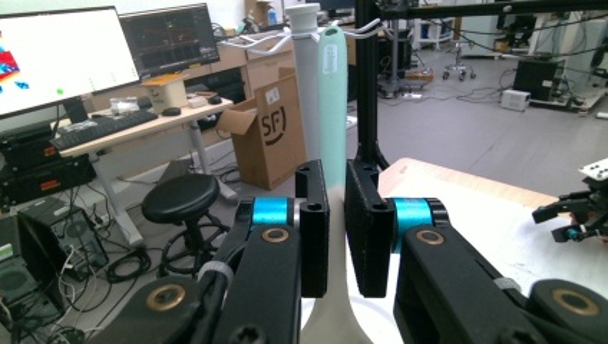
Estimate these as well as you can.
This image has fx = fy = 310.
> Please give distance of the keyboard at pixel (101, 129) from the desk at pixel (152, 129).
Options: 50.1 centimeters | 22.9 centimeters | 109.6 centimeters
22.9 centimeters
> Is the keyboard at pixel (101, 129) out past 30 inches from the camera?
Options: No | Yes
Yes
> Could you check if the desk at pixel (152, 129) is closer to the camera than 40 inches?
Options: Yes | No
No
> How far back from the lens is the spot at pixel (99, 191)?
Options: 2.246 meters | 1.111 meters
2.246 meters
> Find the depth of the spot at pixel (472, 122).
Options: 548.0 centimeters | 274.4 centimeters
274.4 centimeters
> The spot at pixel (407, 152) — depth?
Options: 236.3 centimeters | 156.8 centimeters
236.3 centimeters
